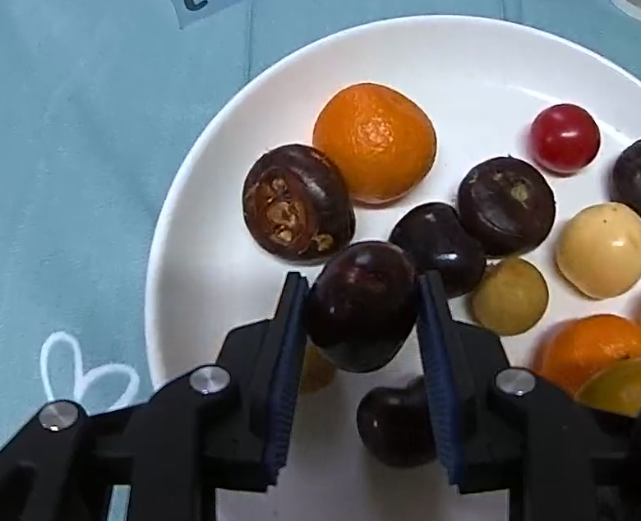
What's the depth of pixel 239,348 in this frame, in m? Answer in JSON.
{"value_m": 0.099}

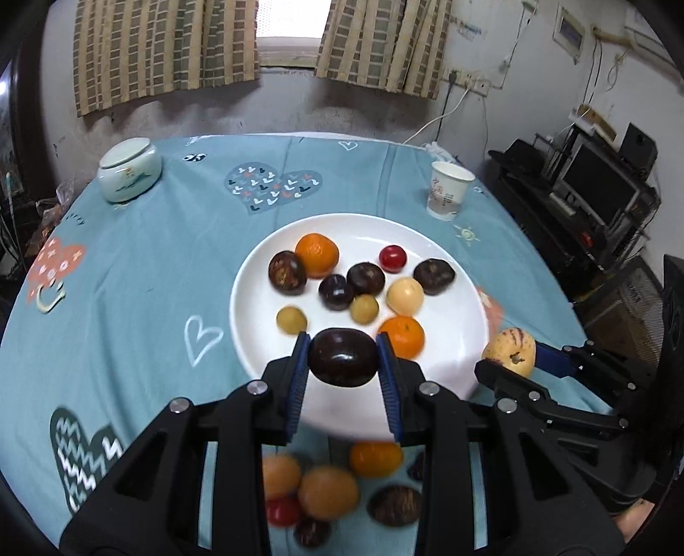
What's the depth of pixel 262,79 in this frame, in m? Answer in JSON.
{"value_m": 0.772}

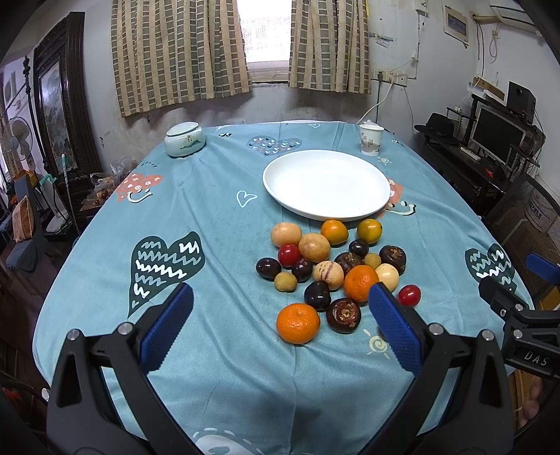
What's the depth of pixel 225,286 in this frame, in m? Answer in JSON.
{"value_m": 0.270}

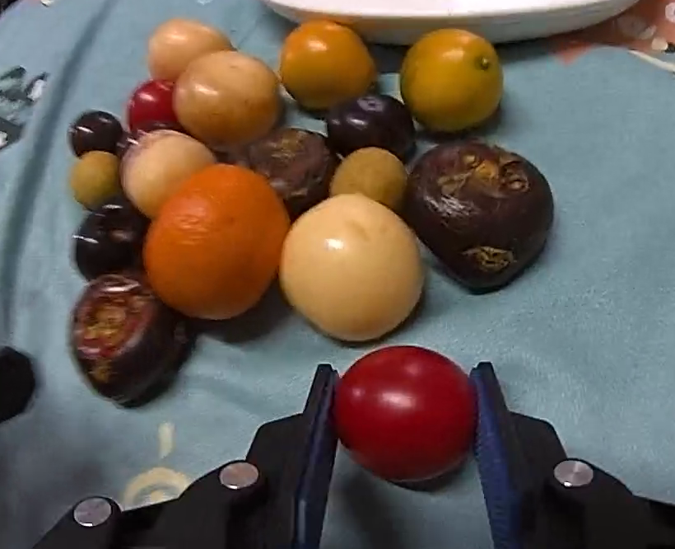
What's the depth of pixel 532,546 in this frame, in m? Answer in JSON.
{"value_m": 0.064}

